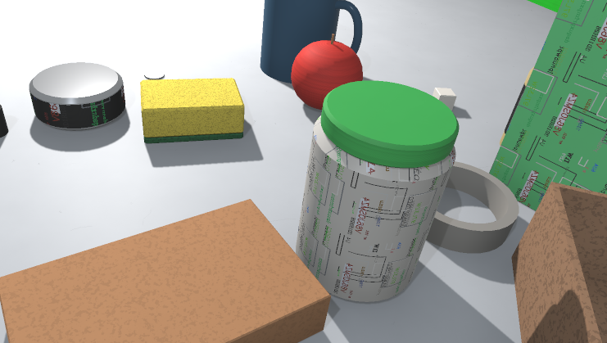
The can at (77, 96) and the block at (445, 96) differ in depth, and the closer of them is the can.
A straight line from the surface at (372, 119) to the can at (77, 96) would be 29.8 cm long.
The estimated depth of the surface at (169, 123) from the camera is 44.7 cm.
In camera coordinates, the surface at (372, 119) has a depth of 27.8 cm.
The surface at (514, 150) appears at a camera distance of 43.4 cm.
The real-world distance between the block at (445, 96) and the surface at (532, 304) is approximately 29.9 cm.
The scene depth at the surface at (216, 264) is 29.9 cm.
